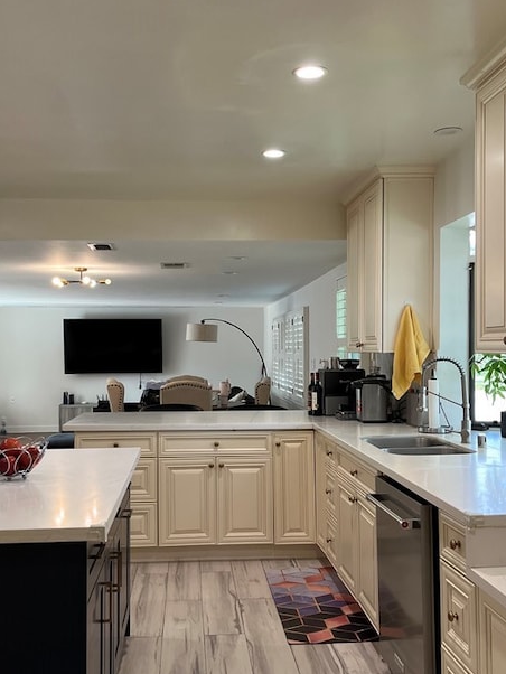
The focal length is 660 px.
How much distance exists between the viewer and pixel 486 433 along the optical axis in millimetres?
3581

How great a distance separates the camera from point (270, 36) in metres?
2.17

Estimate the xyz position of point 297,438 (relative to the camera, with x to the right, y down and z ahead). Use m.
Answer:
(0.29, 0.66, 4.34)

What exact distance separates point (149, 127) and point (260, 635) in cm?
245

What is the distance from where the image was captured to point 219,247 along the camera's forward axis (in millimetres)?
4958

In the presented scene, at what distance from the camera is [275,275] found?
7009 millimetres

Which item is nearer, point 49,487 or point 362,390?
point 49,487

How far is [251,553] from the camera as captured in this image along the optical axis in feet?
14.3

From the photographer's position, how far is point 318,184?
4.17m

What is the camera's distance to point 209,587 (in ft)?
12.7

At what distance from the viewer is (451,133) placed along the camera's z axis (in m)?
3.23

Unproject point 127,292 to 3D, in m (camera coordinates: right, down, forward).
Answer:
(-1.66, -0.58, 8.76)

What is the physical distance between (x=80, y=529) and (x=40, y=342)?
10593mm

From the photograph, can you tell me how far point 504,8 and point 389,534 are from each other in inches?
74.3

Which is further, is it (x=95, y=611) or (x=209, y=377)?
(x=209, y=377)

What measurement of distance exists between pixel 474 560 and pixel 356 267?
262 centimetres

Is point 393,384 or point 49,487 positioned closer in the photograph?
point 49,487

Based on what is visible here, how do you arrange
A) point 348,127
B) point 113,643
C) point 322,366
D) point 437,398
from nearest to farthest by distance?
point 113,643 < point 348,127 < point 437,398 < point 322,366

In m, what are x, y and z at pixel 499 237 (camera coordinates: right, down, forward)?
(0.84, -0.34, 2.28)

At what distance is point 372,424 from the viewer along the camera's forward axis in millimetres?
4120

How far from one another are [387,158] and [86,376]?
362 inches

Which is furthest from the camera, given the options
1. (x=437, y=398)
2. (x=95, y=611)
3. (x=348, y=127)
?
(x=437, y=398)

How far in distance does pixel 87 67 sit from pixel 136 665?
246cm
